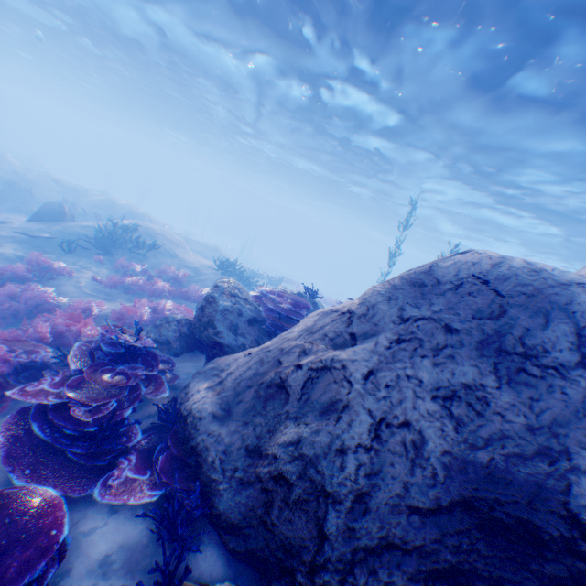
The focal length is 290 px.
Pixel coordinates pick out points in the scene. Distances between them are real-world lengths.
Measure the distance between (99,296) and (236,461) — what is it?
874 centimetres

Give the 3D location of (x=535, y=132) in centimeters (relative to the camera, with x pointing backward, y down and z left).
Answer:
(-1132, -621, -936)

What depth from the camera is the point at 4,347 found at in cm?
479

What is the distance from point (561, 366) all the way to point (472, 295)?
1180 millimetres

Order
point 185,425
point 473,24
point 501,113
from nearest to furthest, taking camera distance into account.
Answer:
point 185,425
point 473,24
point 501,113

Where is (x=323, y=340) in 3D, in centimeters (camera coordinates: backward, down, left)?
(-422, 68, -44)

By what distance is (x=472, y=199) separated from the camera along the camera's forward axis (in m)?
20.3

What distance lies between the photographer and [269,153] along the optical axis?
30094mm

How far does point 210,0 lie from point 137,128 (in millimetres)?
45855

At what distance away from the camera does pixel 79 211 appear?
20.4m

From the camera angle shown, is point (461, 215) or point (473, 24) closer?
point (473, 24)

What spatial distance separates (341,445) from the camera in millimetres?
2955

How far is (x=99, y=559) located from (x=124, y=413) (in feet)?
4.79

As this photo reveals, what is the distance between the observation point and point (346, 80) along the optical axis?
42.3ft

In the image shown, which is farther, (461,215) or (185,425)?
(461,215)

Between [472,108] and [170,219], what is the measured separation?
60.2 metres

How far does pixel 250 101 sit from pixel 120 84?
683 inches

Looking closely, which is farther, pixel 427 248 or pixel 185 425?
pixel 427 248

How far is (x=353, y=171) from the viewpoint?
979 inches

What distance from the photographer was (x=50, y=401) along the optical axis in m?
3.57

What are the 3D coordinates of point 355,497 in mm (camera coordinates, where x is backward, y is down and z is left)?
(-2805, 1959, -600)

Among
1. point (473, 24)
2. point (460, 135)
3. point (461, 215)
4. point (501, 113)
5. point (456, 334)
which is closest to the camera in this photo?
point (456, 334)

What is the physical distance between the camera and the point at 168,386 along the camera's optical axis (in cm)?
532
